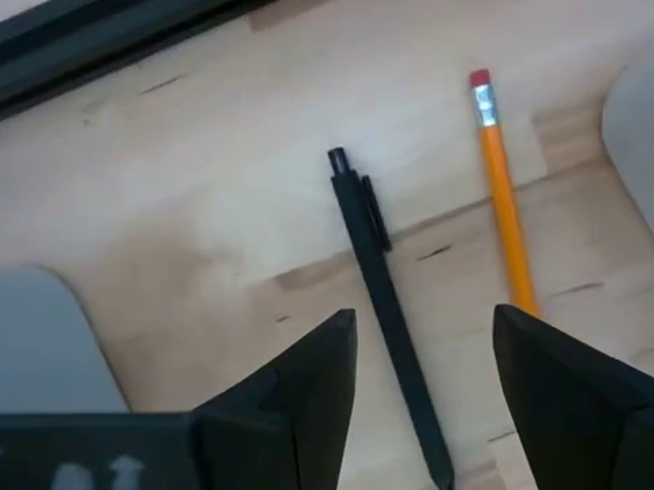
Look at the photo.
Q1. What lateral and vertical jog brings the TCP onto the line toward the orange pencil at (511, 238)?
A1. right by 3.7 centimeters, up by 0.4 centimeters

Q2. Determine the left-right offset of the black pen from the fingertips.
A2. left by 2.0 centimeters

Q3. What is the remaining forward travel for the fingers to reach the black pen?
A3. around 6.3 centimeters

Q4. How should the TCP move vertically in its camera image, up or down, to point straight at the black pen?
A4. up

